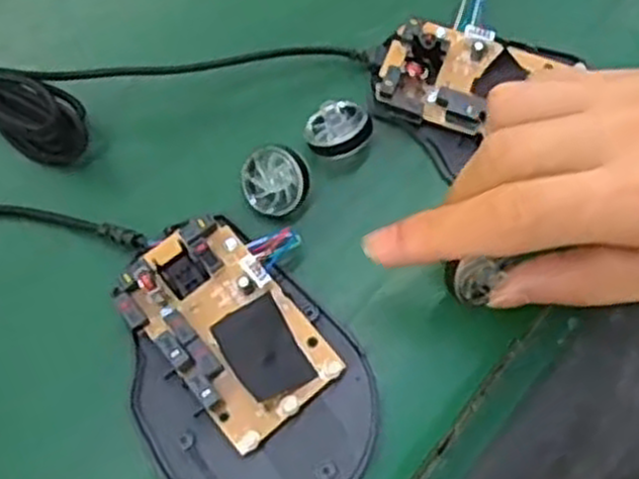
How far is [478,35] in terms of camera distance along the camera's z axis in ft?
1.048

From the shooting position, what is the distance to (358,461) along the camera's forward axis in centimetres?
28.2

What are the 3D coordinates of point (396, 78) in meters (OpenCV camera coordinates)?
(0.031, -0.064, 0.318)

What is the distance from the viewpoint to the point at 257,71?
341 millimetres

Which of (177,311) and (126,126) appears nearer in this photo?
(177,311)

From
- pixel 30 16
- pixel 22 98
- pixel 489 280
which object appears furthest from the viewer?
pixel 30 16

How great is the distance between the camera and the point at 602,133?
9.09 inches

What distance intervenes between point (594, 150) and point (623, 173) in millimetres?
14

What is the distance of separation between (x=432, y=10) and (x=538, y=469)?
0.660ft

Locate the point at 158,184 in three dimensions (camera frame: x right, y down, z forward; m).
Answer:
(-0.061, -0.022, 0.327)

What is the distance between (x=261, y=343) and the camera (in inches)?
11.40

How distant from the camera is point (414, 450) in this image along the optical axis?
28.8cm

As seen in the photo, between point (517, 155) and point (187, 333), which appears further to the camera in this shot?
point (187, 333)

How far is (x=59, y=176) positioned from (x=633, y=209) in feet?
0.722

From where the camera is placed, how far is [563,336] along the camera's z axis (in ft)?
0.941

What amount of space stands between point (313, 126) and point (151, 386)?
0.110 metres

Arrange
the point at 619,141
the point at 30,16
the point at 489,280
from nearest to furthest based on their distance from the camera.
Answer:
the point at 619,141 → the point at 489,280 → the point at 30,16

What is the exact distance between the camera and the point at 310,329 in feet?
0.961

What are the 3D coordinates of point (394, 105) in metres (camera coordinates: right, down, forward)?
(0.030, -0.053, 0.316)

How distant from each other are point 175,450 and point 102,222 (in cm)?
8.9

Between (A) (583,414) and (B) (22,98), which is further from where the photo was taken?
(B) (22,98)

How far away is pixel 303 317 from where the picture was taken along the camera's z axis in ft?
0.967

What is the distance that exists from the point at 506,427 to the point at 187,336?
0.370 feet
